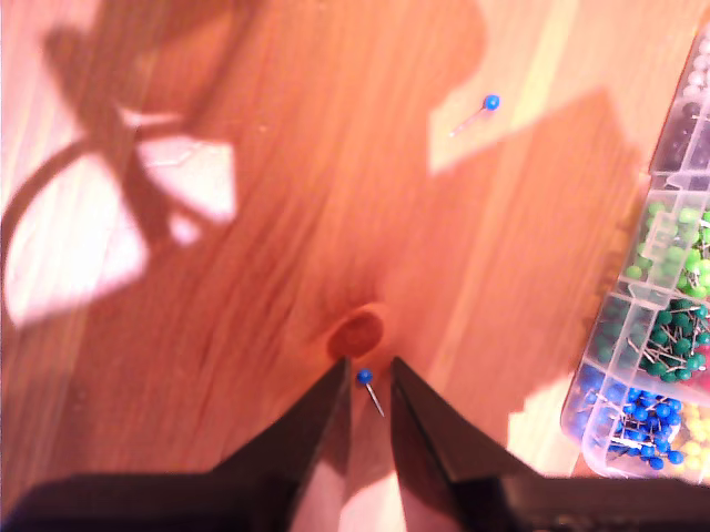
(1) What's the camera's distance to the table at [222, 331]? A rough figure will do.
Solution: 128 mm
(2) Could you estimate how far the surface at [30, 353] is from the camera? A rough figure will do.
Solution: 121 mm
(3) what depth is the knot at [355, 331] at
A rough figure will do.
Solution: 133 mm
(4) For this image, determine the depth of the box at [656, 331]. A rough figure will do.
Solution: 136 mm
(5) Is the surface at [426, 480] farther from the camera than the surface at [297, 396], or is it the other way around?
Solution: the surface at [297, 396]
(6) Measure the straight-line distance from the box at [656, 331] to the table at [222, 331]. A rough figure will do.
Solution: 115 mm
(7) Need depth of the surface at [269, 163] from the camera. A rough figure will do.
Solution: 123 mm
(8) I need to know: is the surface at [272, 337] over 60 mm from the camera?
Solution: yes
